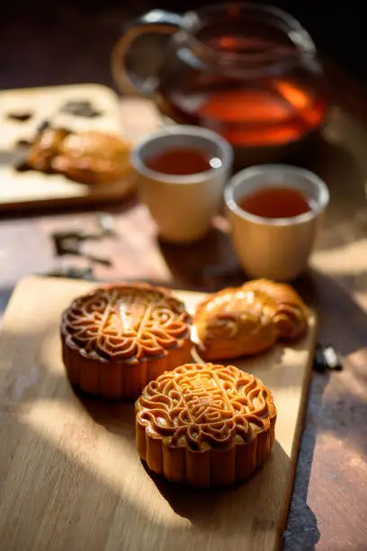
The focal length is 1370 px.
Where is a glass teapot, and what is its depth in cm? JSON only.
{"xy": [228, 72], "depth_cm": 100.7}
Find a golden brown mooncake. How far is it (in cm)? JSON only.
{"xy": [204, 425], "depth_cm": 77.5}
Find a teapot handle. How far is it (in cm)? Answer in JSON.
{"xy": [127, 43], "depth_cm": 107.6}
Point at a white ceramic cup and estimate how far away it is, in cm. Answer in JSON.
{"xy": [274, 233], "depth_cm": 91.5}
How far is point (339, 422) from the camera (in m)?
0.843
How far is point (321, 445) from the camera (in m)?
0.828
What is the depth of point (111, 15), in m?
1.350
